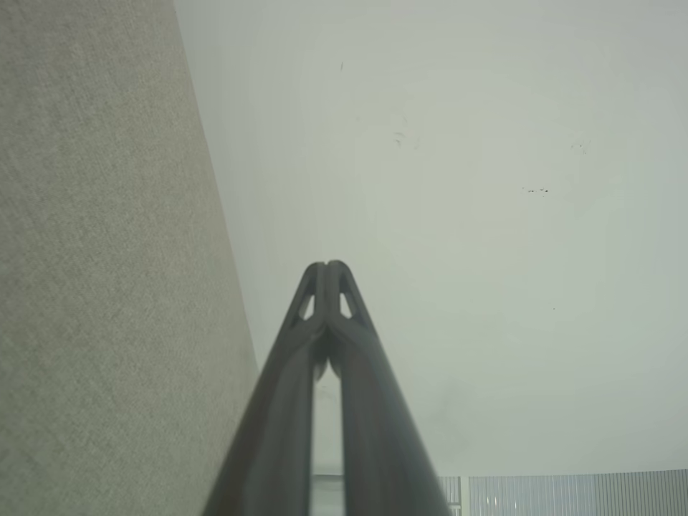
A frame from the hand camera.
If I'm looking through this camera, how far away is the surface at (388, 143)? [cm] The camera is 51.4 cm from the surface at (388, 143).
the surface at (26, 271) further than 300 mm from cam Nope
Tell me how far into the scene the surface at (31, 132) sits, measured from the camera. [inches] It's roughly 5.6 in from the lens.
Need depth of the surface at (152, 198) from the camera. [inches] Estimated at 9.1 in.
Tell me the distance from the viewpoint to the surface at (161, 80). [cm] It's 24.4 cm away.
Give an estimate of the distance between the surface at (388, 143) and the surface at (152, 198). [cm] Roughly 36.5 cm in a straight line.
